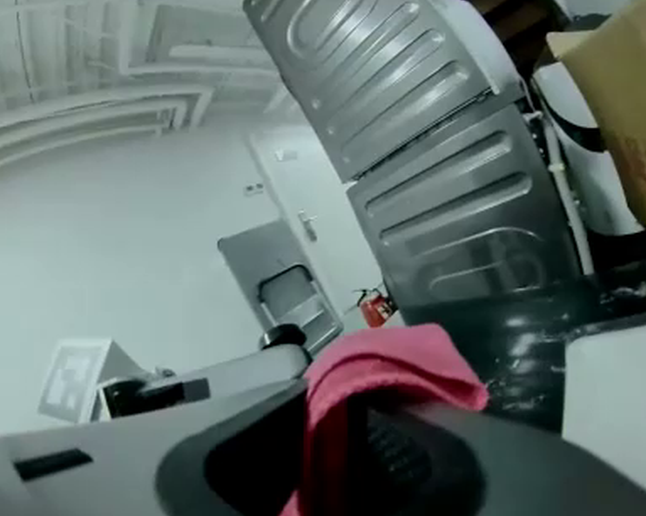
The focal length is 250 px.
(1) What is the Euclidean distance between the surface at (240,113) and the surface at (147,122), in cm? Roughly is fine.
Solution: Around 97 centimetres.
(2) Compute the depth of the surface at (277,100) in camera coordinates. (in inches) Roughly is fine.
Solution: Roughly 94 inches from the viewpoint.
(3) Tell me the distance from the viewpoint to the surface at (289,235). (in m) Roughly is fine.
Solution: It's about 2.14 metres away.
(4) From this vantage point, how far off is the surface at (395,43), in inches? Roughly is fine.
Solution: Around 19 inches.
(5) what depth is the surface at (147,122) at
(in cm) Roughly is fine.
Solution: Its depth is about 169 centimetres.
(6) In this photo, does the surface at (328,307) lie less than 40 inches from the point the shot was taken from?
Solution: No.
